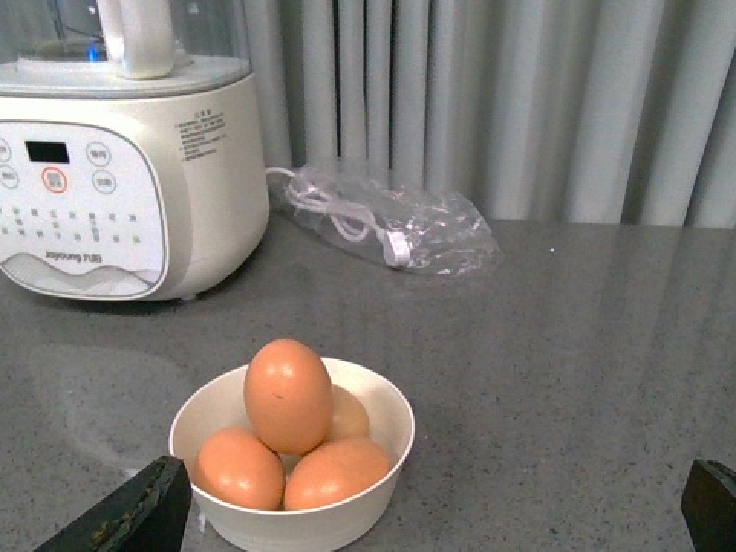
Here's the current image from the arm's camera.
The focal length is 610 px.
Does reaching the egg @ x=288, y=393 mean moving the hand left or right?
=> left
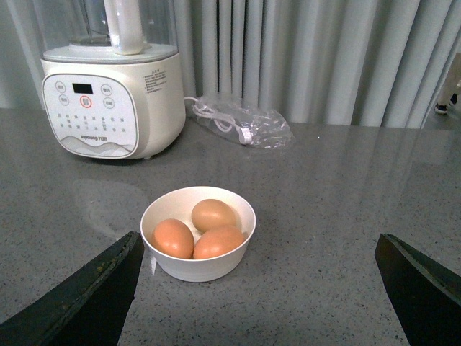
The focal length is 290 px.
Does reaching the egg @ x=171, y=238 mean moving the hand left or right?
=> left
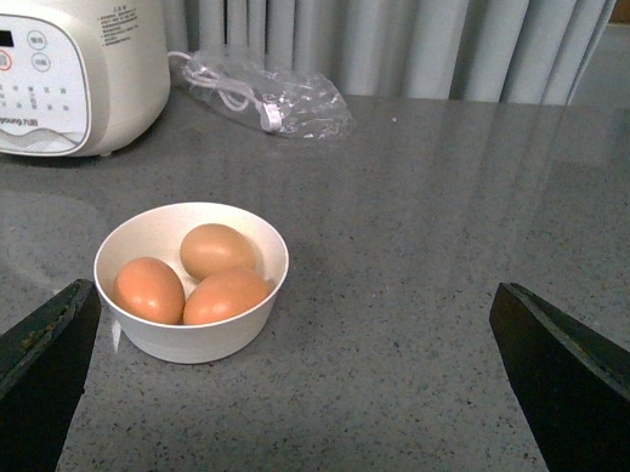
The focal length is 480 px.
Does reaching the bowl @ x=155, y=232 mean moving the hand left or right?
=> left
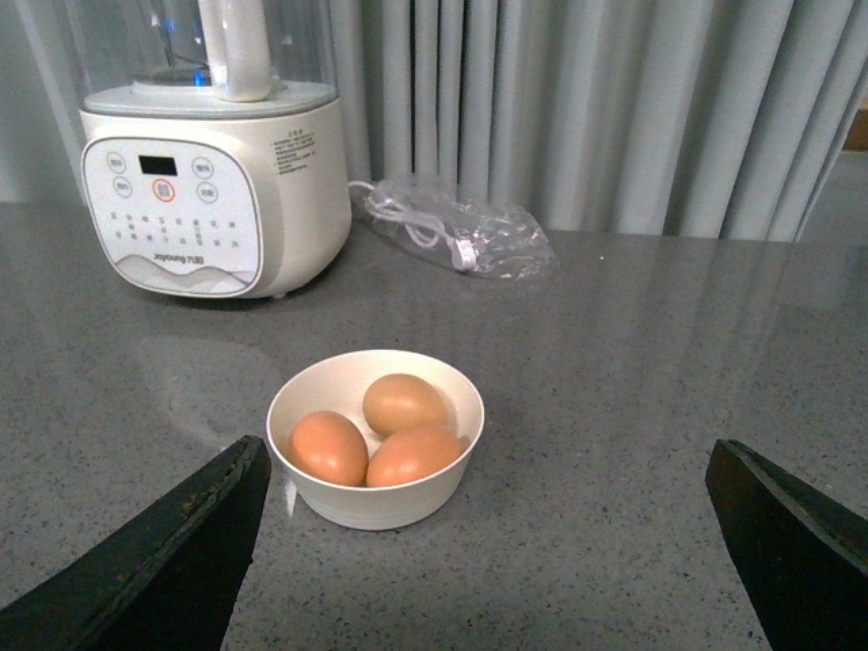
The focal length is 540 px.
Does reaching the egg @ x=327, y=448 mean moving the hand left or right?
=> left
